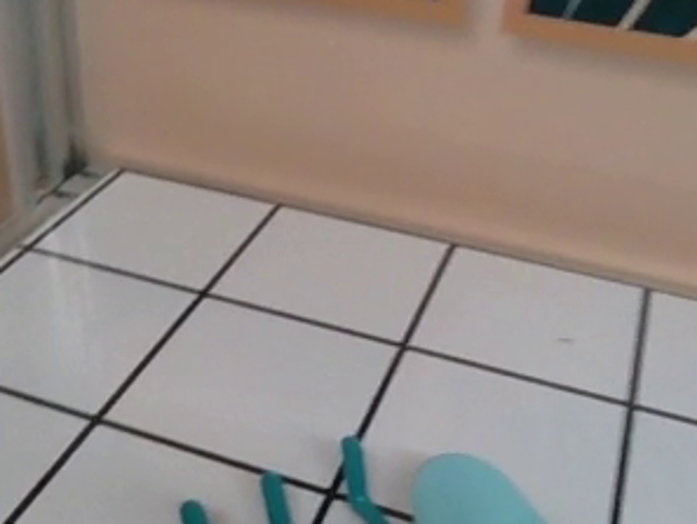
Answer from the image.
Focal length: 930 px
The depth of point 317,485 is 342 millimetres.
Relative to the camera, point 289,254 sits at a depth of 480 millimetres.
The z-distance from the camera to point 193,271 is 460 millimetres.
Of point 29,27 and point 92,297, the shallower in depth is point 92,297.
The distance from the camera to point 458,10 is 487 millimetres.
